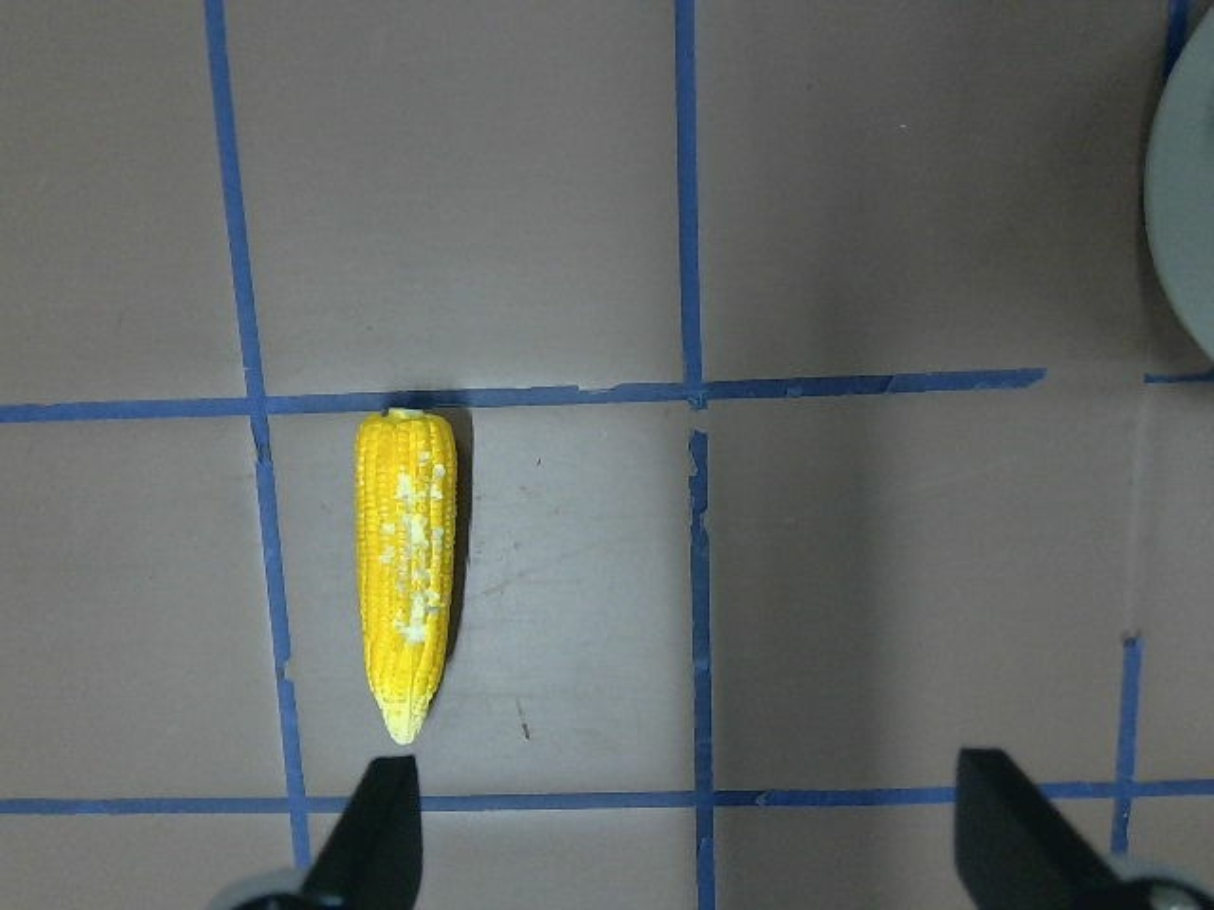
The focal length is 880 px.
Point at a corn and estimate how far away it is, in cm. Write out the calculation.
Position in the image: (406, 446)
Opposite edges: (405, 410), (405, 742)
Span in the image = 742 - 410 = 332 px
Actual span ≈ 18.1 cm
Depth = focal length * actual span / span in the image = 880 * 18.1 / 332 = 48.0 cm
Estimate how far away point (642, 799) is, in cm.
51.6
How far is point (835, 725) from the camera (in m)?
0.504
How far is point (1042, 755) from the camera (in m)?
0.503
